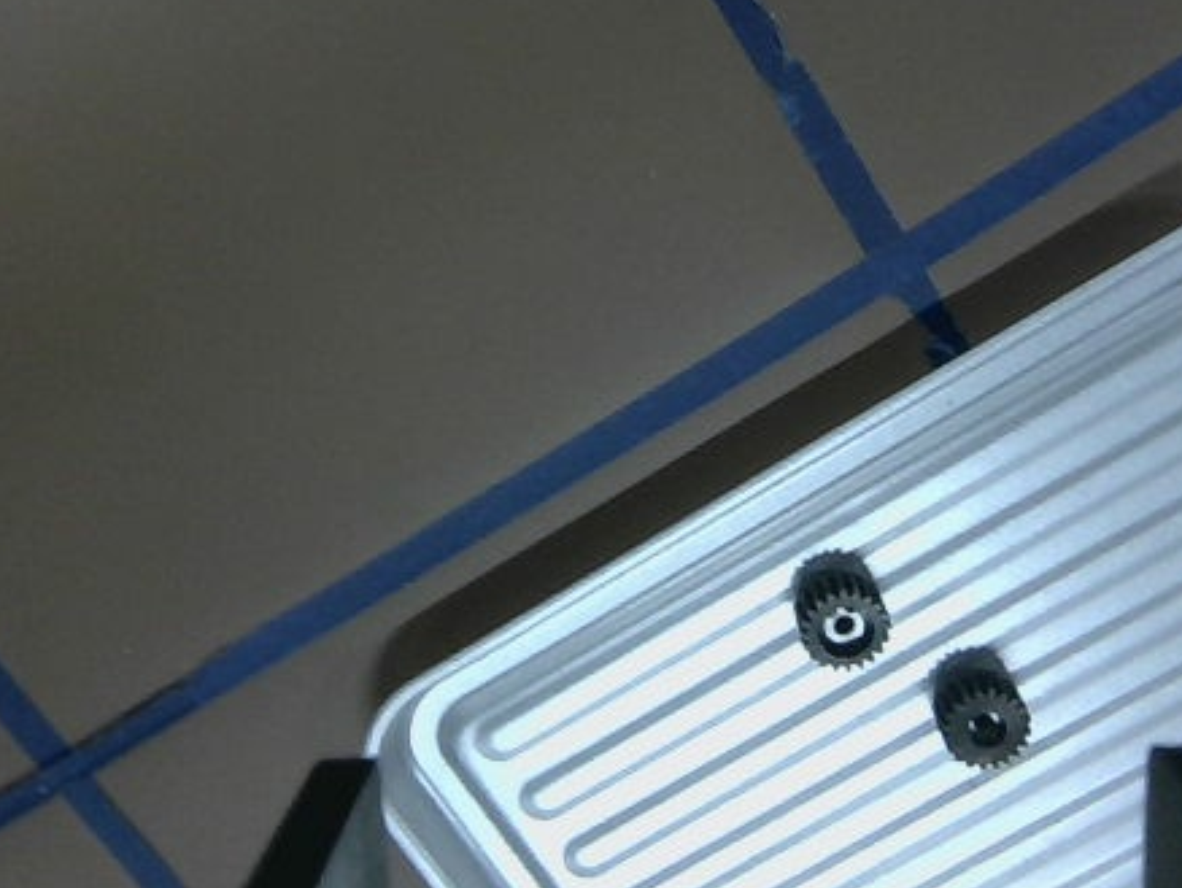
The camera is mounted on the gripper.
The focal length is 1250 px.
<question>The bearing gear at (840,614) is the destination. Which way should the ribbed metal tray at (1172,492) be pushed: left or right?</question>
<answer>Left.</answer>
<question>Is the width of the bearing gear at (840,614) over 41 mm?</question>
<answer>No.</answer>
